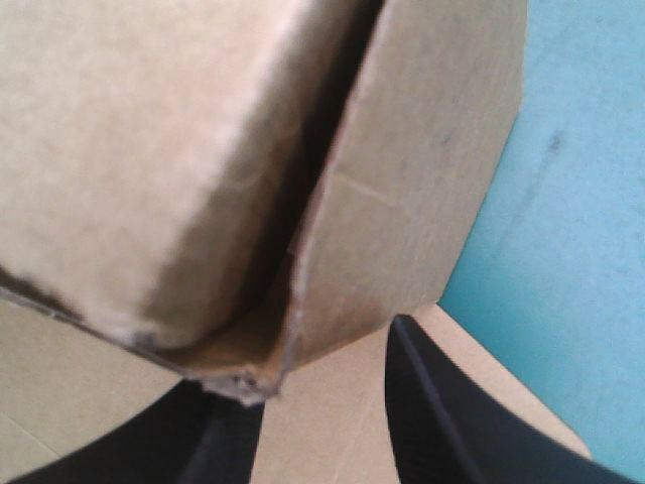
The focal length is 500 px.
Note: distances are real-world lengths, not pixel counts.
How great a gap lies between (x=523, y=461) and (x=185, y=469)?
0.04 meters

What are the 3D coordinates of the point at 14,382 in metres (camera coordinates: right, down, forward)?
(-0.185, 0.099, 0.303)

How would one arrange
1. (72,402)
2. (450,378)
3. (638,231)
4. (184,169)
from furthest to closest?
1. (72,402)
2. (638,231)
3. (450,378)
4. (184,169)

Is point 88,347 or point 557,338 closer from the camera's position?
point 557,338

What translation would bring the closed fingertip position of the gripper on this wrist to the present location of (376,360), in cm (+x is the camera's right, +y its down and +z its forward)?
(2.6, 3.7, 12.2)

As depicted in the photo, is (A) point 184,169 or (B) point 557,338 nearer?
(A) point 184,169

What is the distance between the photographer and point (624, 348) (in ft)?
0.72

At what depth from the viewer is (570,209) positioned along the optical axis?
0.757 ft

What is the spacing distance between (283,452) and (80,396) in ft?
0.41

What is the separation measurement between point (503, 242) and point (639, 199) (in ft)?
0.20

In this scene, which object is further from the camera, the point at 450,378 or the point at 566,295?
the point at 566,295

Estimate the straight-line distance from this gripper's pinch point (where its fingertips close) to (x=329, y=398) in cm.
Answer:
13.9

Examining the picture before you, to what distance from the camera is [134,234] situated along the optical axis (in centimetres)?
5.9

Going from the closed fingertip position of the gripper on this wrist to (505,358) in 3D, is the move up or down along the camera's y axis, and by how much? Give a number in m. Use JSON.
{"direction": "down", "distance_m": 0.032}

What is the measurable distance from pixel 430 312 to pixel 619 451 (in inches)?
3.79

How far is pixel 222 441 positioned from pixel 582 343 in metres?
0.20

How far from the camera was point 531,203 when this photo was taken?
0.772ft

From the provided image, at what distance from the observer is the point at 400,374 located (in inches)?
3.99

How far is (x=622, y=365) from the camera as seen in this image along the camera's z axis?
0.22 m

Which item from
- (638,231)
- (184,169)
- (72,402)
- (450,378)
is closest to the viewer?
(184,169)

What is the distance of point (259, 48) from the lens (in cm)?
5.9

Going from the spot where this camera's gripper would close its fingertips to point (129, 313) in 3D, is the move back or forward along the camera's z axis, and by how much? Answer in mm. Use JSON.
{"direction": "back", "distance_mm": 64}

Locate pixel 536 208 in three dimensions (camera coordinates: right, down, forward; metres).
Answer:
(0.101, -0.005, 0.234)

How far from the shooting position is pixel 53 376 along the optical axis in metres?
0.29

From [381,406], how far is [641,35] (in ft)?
0.69

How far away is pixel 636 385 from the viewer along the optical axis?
216 millimetres

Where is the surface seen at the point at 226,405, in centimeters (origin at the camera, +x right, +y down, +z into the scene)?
(-1.5, 3.0, 8.0)
